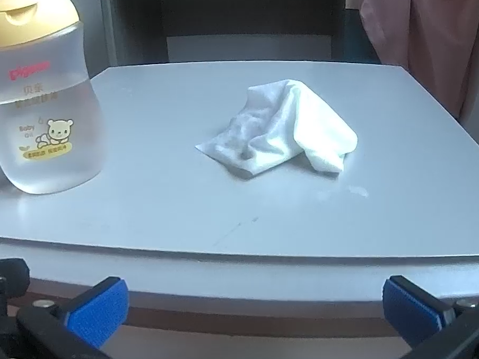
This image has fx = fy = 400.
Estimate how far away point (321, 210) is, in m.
0.216
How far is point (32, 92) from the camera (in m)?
0.211
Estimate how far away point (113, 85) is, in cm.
47.5
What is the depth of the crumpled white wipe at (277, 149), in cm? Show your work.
Real size ≈ 7.1 cm
Opposite edges: (252, 178), (322, 99)
Apparent size = √((322 - 252)² + (178 - 99)²) = 106 px
Depth = focal length · real size / apparent size = 400 · 7.1 / 106 = 26.8 cm
